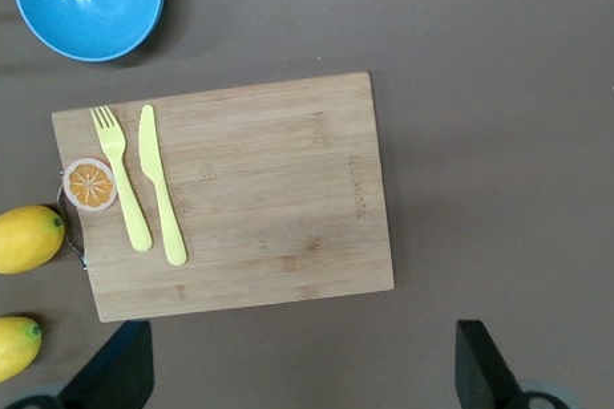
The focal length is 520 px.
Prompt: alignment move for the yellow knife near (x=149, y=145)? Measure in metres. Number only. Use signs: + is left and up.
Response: 0.185, 0.021

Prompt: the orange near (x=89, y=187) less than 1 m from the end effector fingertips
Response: yes

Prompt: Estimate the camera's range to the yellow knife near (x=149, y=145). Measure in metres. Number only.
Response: 0.531

